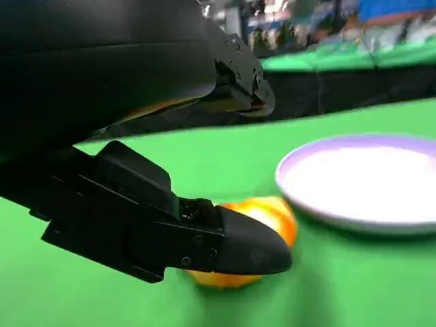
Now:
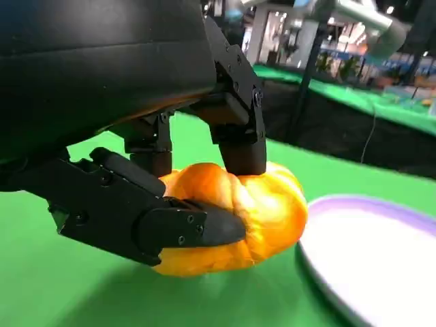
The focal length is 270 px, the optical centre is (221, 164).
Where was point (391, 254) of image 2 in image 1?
[350, 174]
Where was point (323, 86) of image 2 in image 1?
[265, 61]
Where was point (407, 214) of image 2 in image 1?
[355, 141]
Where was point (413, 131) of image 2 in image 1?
[352, 72]
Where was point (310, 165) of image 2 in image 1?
[275, 135]
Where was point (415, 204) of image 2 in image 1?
[365, 131]
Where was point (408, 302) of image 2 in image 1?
[367, 200]
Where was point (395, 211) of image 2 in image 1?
[346, 142]
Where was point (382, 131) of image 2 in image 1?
[328, 82]
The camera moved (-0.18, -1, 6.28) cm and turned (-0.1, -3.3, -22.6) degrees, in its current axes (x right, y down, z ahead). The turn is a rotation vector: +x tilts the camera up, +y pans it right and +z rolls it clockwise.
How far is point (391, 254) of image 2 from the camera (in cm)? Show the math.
Match in image 1: (350, 174)
Lens distortion: small
Corrected for the turn = (350, 174) rotated by (0.1, 3.3, 22.6) degrees = (355, 227)
Disparity in x = 355 - 391 = -36 px
Pixels from centre = 355 - 221 = 134 px
Depth = (focal length · move right - pixels from centre · move ahead) / disparity = (270 · (-0.18) - 134 · 6.28) / (-36) = (-48.6 - 841.52) / (-36) = -890.12 / (-36) = 24.7 cm
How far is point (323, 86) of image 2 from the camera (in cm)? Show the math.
Match in image 1: (265, 61)
Lens distortion: small
Corrected for the turn = (265, 61) rotated by (0.1, 3.3, 22.6) degrees = (318, 87)
Disparity in x = 318 - 323 = -5 px, too small to triangulate
Depth by eye ≈ 88.0 cm
